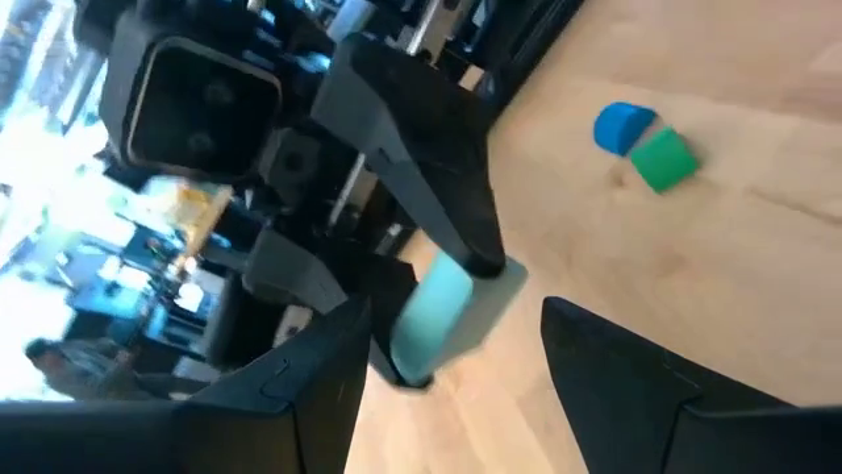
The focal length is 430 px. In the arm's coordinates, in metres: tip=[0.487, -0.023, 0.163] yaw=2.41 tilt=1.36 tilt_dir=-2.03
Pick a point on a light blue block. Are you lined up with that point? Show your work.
Light blue block: pixel (434, 314)
Going straight down, the gripper lands at: (463, 315)
Error right in the picture ~ 0.001 m
Error up in the picture ~ -0.006 m
Picture right, in the arm's axes = (cos(yaw), sin(yaw)) = (cos(2.41), sin(2.41)) = (-0.744, 0.668)
Picture up, in the arm's axes = (-sin(yaw), cos(yaw)) = (-0.668, -0.744)
Move = error right * picture right + error up * picture up = 0.001 * (-0.744, 0.668) + (-0.006) * (-0.668, -0.744) = (0.003, 0.005) m
Target = tip + move = (0.487, -0.023) + (0.003, 0.005) = (0.490, -0.018) m
Distance to move = sqrt(0.003**2 + 0.005**2) = 0.006 m
Lined up (within 0.02 m)? 0.006 < 0.02, so yes
